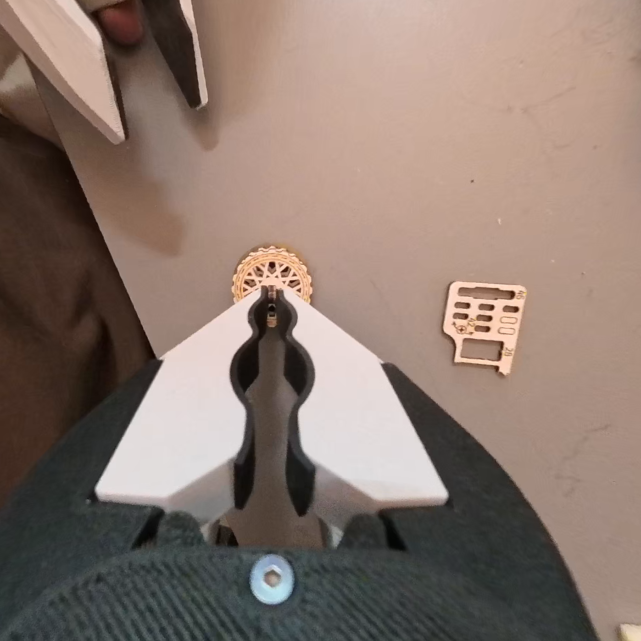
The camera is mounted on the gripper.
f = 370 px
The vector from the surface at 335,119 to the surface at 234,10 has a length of 58 mm.
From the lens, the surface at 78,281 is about 181 mm away.
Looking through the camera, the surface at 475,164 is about 152 mm away.
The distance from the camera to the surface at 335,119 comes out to 150 mm.
